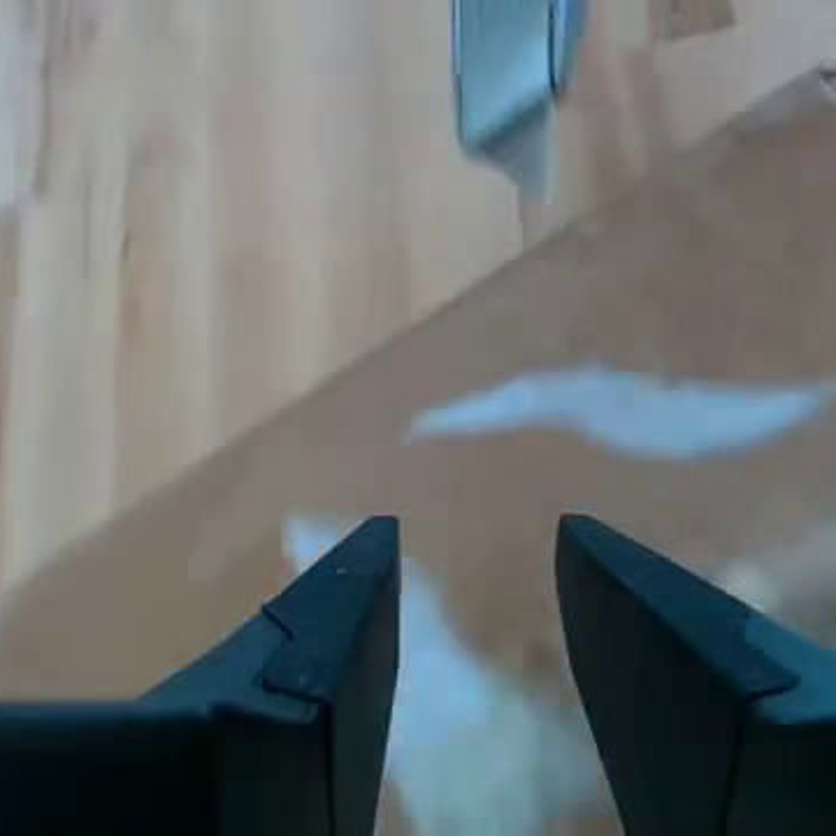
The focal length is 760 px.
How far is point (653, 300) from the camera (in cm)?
25.6
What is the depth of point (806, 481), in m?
0.227
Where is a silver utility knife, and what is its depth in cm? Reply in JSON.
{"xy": [512, 73], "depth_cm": 29.7}
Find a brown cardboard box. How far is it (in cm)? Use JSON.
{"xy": [786, 370], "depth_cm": 23.7}
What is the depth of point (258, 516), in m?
0.279
